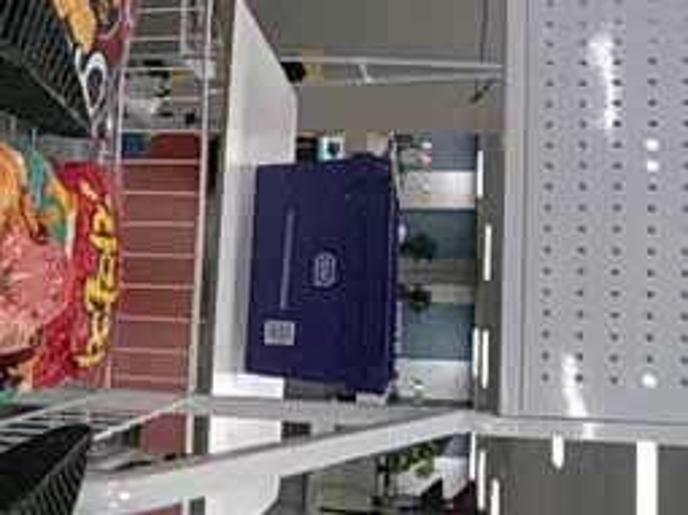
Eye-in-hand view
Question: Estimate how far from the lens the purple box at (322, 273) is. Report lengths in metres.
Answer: 1.322 m

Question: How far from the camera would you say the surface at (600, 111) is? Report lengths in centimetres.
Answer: 45.9 cm

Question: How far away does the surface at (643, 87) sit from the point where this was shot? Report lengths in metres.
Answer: 0.457 m

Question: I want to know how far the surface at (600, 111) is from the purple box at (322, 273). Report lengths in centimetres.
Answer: 91.0 cm

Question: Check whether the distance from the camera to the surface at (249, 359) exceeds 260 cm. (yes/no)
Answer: no

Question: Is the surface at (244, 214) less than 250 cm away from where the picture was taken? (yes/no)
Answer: yes

